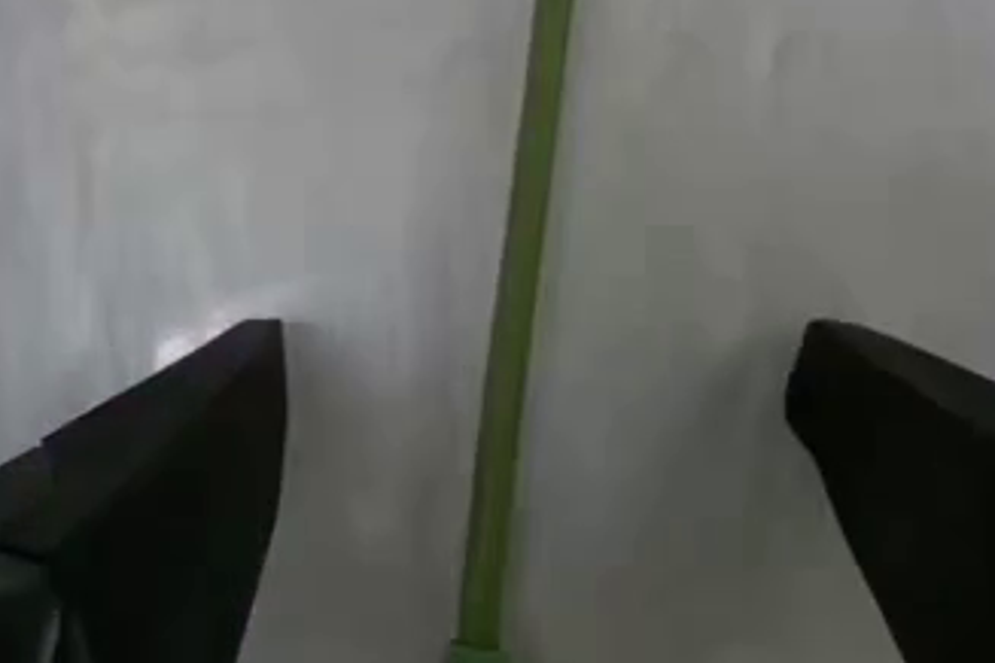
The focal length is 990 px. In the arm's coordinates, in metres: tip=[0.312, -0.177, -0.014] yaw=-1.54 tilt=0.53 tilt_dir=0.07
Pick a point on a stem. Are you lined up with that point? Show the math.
Stem: pixel (534, 220)
Going straight down, the gripper lands at: (551, 369)
Offset right in the image ≈ -0.003 m
Offset up in the image ≈ 0.016 m
Image right, in the arm's axes = (cos(yaw), sin(yaw)) = (cos(-1.54), sin(-1.54)) = (0.031, -1.000)
Image up, in the arm's axes = (-sin(yaw), cos(yaw)) = (1.000, 0.031)
Move = offset right × image right + offset up × image up = -0.003 × (0.031, -1.000) + 0.016 × (1.000, 0.031) = (0.016, 0.003) m
Goal = tip + move = (0.312, -0.177) + (0.016, 0.003) = (0.328, -0.174) m
Distance to move = √(0.016² + 0.003²) = 0.016 m
Lined up (within 0.02 m)? 0.016 < 0.02, so yes
